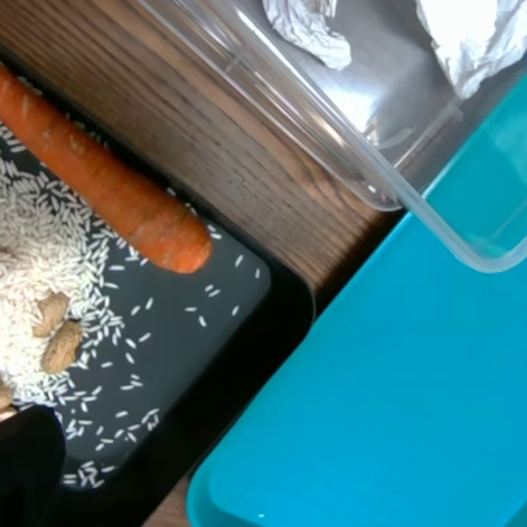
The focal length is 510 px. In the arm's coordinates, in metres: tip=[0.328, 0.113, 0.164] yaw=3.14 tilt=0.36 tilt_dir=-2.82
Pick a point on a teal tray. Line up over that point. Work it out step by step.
Teal tray: at (384, 440)
Spot straight below the gripper: (193, 227)
Error right in the picture ≈ 0.120 m
Error up in the picture ≈ -0.170 m
Picture right, in the arm's axes = (cos(yaw), sin(yaw)) = (cos(3.14), sin(3.14)) = (-1.000, 0.002)
Picture up, in the arm's axes = (-sin(yaw), cos(yaw)) = (-0.002, -1.000)
Move = error right · picture right + error up · picture up = 0.120 · (-1.000, 0.002) + (-0.170) · (-0.002, -1.000) = (-0.120, 0.170) m
Target = tip + move = (0.328, 0.113) + (-0.120, 0.170) = (0.208, 0.283) m
Length of the move = √((-0.120)² + 0.170²) = 0.208 m
Lined up before moving (within 0.02 m)? 0.208 ≥ 0.02, so no
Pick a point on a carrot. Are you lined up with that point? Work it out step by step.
Carrot: at (139, 209)
Spot straight below the gripper: (193, 227)
Error right in the picture ≈ -0.022 m
Error up in the picture ≈ 0.009 m
Picture right, in the arm's axes = (cos(yaw), sin(yaw)) = (cos(3.14), sin(3.14)) = (-1.000, 0.002)
Picture up, in the arm's axes = (-sin(yaw), cos(yaw)) = (-0.002, -1.000)
Move = error right · picture right + error up · picture up = -0.022 · (-1.000, 0.002) + 0.009 · (-0.002, -1.000) = (0.022, -0.009) m
Target = tip + move = (0.328, 0.113) + (0.022, -0.009) = (0.350, 0.104) m
Length of the move = √(0.022² + (-0.009)²) = 0.024 m
Lined up (within 0.02 m)? 0.024 ≥ 0.02, so no
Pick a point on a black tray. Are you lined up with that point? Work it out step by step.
Black tray: at (204, 395)
Spot straight below the gripper: (193, 227)
Error right in the picture ≈ 0.002 m
Error up in the picture ≈ -0.103 m
Picture right, in the arm's axes = (cos(yaw), sin(yaw)) = (cos(3.14), sin(3.14)) = (-1.000, 0.002)
Picture up, in the arm's axes = (-sin(yaw), cos(yaw)) = (-0.002, -1.000)
Move = error right · picture right + error up · picture up = 0.002 · (-1.000, 0.002) + (-0.103) · (-0.002, -1.000) = (-0.002, 0.103) m
Target = tip + move = (0.328, 0.113) + (-0.002, 0.103) = (0.326, 0.216) m
Length of the move = √((-0.002)² + 0.103²) = 0.103 m
Lined up (within 0.02 m)? 0.103 ≥ 0.02, so no
